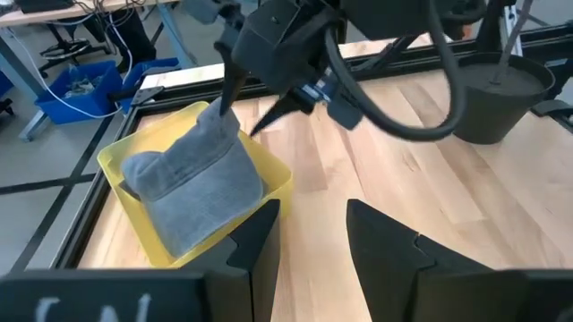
How far are you from the grey hat at pixel (x=193, y=179)? Measure from the fingertips. I need it in inches.
approx 10.2 inches
